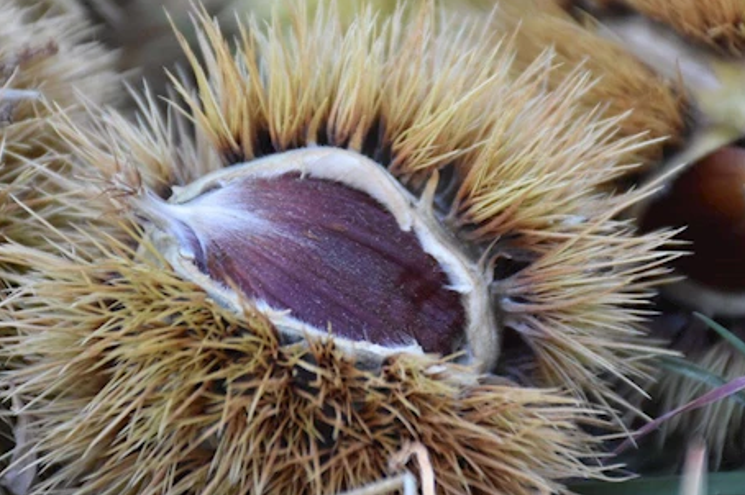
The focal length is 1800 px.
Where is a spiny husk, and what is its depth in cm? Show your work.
Location: (310, 402)
Edges: (30, 436), (630, 146)
Size in pixels = sqrt((630 - 30)**2 + (436 - 146)**2) = 666 px
Real size ~ 6.7 cm
Depth = focal length * real size / size in pixels = 1800 * 6.7 / 666 = 18.1 cm
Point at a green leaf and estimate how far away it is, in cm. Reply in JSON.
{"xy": [713, 487], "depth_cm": 20.1}
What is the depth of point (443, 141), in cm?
18.3
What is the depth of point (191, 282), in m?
0.172
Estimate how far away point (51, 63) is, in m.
0.200
